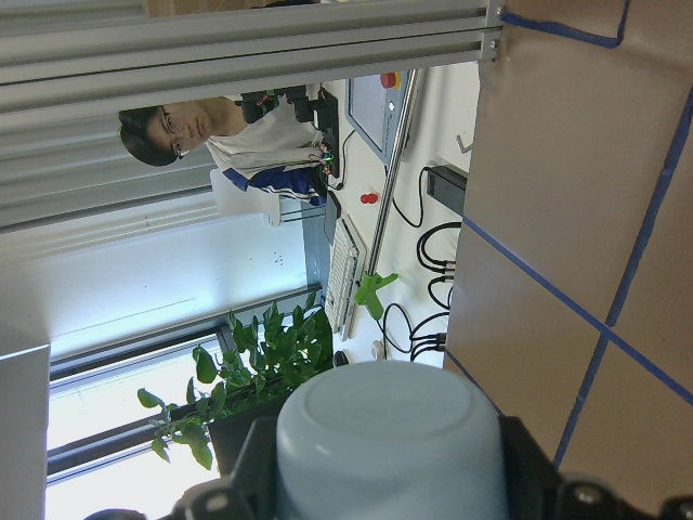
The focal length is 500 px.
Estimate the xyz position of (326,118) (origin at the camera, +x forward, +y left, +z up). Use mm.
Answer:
(1165, 52, 327)

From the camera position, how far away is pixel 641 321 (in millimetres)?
445

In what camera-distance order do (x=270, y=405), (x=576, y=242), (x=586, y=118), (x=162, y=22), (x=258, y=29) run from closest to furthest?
(x=162, y=22)
(x=258, y=29)
(x=586, y=118)
(x=576, y=242)
(x=270, y=405)

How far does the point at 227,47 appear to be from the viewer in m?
0.405

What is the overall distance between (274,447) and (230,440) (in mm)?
861

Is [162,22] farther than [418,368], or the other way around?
[162,22]

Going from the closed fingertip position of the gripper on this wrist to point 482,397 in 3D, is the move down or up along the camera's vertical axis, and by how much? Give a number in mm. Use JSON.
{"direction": "up", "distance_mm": 22}

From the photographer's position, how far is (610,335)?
48.2 centimetres

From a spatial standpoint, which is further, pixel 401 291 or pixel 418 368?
pixel 401 291

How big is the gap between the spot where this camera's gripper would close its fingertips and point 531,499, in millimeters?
50

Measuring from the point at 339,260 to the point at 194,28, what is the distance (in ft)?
3.116

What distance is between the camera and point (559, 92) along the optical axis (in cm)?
46.4

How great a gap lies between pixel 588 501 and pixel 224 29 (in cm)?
40.4

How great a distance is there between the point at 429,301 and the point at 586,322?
47.1 centimetres

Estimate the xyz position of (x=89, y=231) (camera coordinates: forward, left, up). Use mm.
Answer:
(3316, 1710, 190)

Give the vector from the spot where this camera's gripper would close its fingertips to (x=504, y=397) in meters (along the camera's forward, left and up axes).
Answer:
(0.518, -0.197, -0.127)

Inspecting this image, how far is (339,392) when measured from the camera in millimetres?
131

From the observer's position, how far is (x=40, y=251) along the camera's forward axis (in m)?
3.263

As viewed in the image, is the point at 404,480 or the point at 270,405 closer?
the point at 404,480

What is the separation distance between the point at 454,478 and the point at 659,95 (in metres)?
0.383

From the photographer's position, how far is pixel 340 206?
50.85 inches

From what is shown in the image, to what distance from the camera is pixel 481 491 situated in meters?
0.112

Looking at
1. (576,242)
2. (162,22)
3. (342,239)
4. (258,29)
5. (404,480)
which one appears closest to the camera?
(404,480)

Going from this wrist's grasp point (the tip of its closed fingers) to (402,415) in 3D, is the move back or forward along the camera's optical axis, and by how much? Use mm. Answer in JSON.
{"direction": "back", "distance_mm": 41}

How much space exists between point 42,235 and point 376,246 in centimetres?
304.0

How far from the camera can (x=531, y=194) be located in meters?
0.533

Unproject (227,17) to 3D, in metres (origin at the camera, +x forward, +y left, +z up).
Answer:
(0.398, 0.096, 0.191)
